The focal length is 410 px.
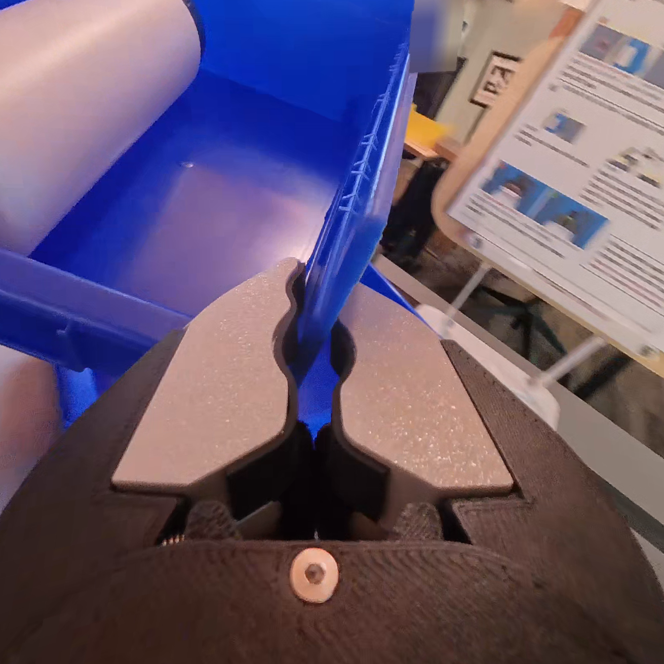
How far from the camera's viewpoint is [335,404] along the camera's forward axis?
0.262 feet

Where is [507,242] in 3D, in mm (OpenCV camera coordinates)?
(194, -103, 456)

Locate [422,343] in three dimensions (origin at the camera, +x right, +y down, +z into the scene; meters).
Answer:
(0.020, 0.002, 0.095)

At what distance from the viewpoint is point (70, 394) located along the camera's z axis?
0.895ft

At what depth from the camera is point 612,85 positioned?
0.393 metres

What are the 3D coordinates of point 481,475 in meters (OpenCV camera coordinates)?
(0.024, 0.023, 0.070)

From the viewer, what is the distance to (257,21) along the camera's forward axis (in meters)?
0.274

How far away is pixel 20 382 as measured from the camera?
294mm

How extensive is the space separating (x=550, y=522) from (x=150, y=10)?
0.262 m

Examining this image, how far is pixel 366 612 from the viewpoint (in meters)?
0.051

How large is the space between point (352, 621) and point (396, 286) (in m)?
0.630

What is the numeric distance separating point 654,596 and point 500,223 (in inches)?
17.77

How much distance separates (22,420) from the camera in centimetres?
27.8

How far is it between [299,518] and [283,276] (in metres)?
0.221

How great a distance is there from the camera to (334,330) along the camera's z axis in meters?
0.104

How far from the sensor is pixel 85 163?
15.8 cm
